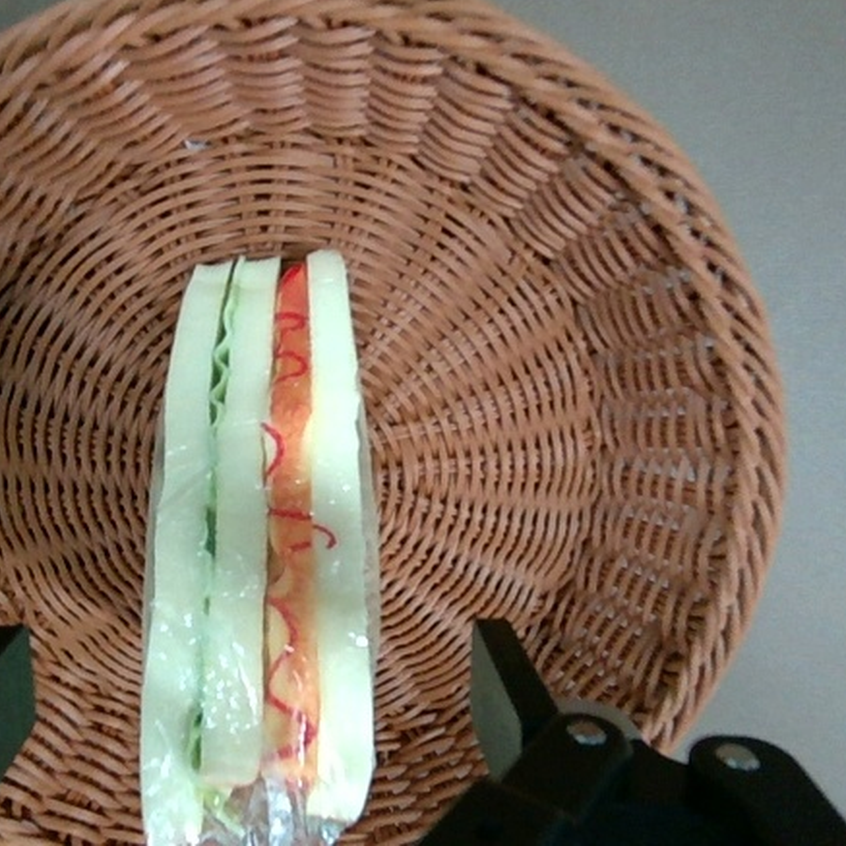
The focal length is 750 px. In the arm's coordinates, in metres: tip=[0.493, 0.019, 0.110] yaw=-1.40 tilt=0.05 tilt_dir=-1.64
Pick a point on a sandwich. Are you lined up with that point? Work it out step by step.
Sandwich: pixel (258, 546)
Where the gripper would land: (298, 620)
Gap right in the picture: about -0.009 m
Gap up in the picture: about 0.014 m
Picture right, in the arm's axes = (cos(yaw), sin(yaw)) = (cos(-1.40), sin(-1.40)) = (0.170, -0.985)
Picture up, in the arm's axes = (-sin(yaw), cos(yaw)) = (0.985, 0.170)
Move = gap right * picture right + gap up * picture up = -0.009 * (0.170, -0.985) + 0.014 * (0.985, 0.170) = (0.012, 0.011) m
New position = tip + move = (0.493, 0.019) + (0.012, 0.011) = (0.505, 0.030) m
Distance to move = sqrt(0.012^2 + 0.011^2) = 0.016 m
Lined up (within 0.02 m)? 0.016 < 0.02, so yes
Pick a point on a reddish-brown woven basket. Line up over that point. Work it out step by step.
Reddish-brown woven basket: pixel (581, 304)
Where the gripper would land: (298, 620)
Gap right in the picture: about 0.094 m
Gap up in the picture: about 0.064 m
Picture right, in the arm's axes = (cos(yaw), sin(yaw)) = (cos(-1.40), sin(-1.40)) = (0.170, -0.985)
Picture up, in the arm's axes = (-sin(yaw), cos(yaw)) = (0.985, 0.170)
Move = gap right * picture right + gap up * picture up = 0.094 * (0.170, -0.985) + 0.064 * (0.985, 0.170) = (0.079, -0.082) m
New position = tip + move = (0.493, 0.019) + (0.079, -0.082) = (0.572, -0.063) m
Distance to move = sqrt(0.079^2 + (-0.082)^2) = 0.114 m
Lined up already (within 0.02 m)? 0.114 >= 0.02, so no
